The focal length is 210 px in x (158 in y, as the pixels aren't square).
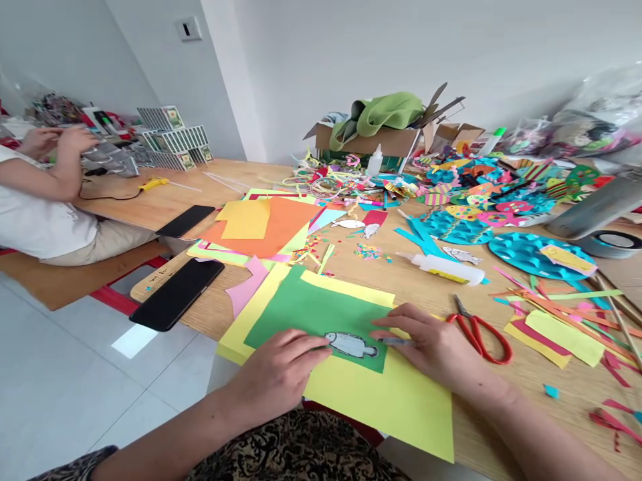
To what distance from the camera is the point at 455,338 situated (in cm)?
24.1

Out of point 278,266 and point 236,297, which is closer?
point 236,297

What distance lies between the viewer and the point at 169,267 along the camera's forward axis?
0.400 metres

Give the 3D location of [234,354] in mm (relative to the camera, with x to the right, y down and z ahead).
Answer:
(-124, 214, 286)

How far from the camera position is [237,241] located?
0.455 meters

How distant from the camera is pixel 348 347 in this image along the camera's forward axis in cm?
30.1

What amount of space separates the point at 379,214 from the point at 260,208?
312 millimetres

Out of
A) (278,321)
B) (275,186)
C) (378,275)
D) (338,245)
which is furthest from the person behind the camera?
(275,186)

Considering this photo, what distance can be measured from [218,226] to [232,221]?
0.125 feet

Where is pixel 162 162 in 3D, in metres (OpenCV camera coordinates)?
(-0.666, -0.439, 0.807)

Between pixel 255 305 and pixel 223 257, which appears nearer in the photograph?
pixel 255 305

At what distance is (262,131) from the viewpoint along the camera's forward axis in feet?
4.139

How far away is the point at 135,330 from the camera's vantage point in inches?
160.47

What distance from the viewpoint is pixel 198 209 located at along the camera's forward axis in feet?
1.864

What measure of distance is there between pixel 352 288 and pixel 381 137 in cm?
58.4

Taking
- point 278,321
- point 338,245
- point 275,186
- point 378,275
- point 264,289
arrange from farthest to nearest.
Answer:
point 275,186, point 338,245, point 378,275, point 264,289, point 278,321

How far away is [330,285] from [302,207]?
0.297 meters

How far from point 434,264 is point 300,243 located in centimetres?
25.7

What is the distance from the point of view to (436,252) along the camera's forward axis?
462 mm

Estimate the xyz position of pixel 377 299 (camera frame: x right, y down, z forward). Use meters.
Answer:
(0.092, 0.130, 0.362)

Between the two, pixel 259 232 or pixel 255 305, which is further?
pixel 259 232

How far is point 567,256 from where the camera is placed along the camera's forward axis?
43.3 centimetres

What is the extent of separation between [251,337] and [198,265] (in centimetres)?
21.5
